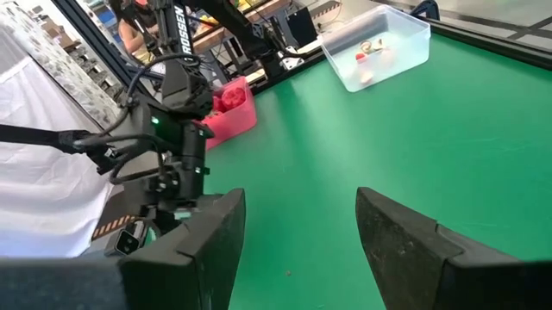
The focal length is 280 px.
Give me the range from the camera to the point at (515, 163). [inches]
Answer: 13.2 inches
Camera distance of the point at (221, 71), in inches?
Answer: 96.9 inches
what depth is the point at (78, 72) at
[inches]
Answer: 128.0 inches
